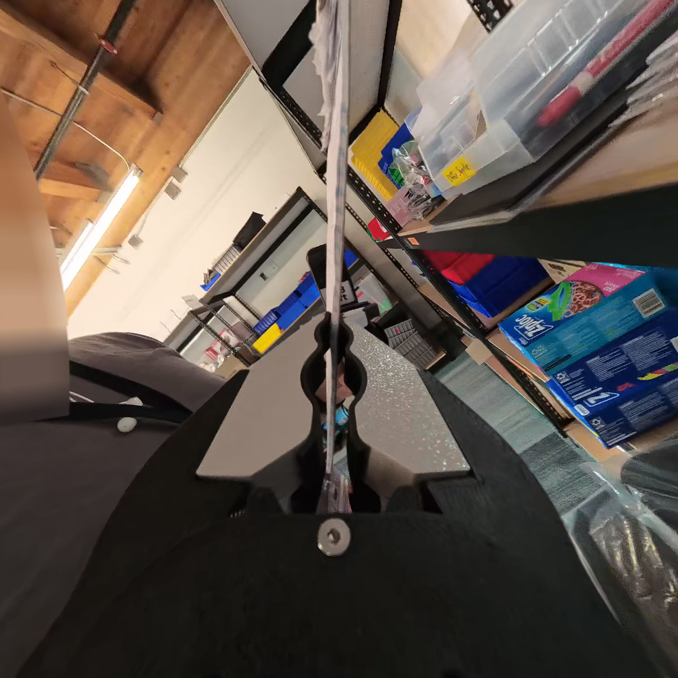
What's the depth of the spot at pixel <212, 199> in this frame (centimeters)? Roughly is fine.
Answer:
I'd estimate 268 cm.
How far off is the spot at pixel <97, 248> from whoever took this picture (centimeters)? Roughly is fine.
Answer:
Its depth is about 267 cm.
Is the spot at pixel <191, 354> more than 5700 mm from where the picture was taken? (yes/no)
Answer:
No.
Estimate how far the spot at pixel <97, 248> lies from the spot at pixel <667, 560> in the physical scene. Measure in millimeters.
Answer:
The distance is about 3719 mm.
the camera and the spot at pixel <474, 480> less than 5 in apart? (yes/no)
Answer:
Yes.
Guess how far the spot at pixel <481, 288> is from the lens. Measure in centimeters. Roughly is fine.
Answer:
About 110 cm.
